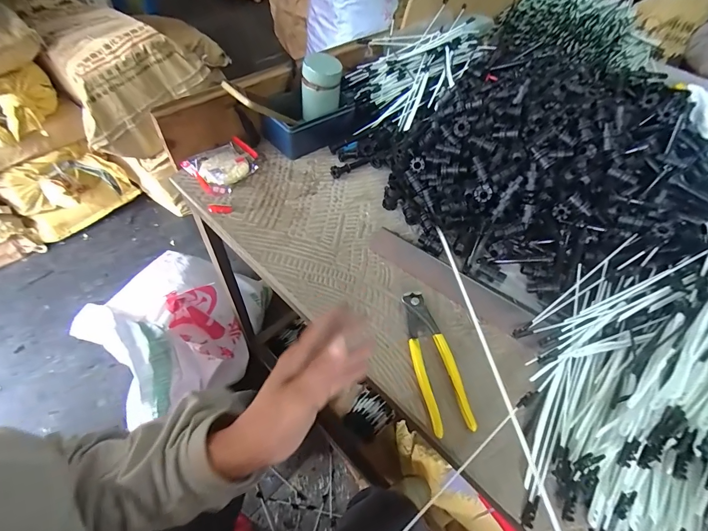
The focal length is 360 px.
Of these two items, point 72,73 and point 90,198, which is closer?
point 72,73

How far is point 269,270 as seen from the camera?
474 millimetres

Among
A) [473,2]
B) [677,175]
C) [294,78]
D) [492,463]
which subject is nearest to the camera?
[492,463]

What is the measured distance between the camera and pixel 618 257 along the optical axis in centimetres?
46.4

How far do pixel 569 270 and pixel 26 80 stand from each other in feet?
6.045

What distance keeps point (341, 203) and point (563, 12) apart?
33.76 inches

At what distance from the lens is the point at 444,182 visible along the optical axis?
1.796ft

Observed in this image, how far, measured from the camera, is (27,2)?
5.297 ft

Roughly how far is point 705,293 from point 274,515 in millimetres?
1062

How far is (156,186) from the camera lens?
5.121ft

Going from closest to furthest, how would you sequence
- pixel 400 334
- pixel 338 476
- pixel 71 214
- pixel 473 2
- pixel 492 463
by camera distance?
pixel 492 463 → pixel 400 334 → pixel 473 2 → pixel 338 476 → pixel 71 214

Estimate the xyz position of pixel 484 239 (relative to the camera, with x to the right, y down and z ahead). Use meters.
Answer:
(0.187, -0.037, 0.511)

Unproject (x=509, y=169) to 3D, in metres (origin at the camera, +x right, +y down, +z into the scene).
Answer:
(0.228, -0.141, 0.522)

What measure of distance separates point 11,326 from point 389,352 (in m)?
1.635

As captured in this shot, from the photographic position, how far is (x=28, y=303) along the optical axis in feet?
4.583

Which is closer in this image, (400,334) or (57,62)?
(400,334)

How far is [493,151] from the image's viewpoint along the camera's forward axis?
20.78 inches

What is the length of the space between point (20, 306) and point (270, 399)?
167.4 centimetres

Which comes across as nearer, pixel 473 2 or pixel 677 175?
pixel 677 175

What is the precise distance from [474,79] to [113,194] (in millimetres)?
1642

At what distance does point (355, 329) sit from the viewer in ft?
1.113

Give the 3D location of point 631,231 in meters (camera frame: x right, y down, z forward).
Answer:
(0.379, -0.046, 0.487)

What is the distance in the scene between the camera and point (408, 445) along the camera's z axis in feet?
3.106
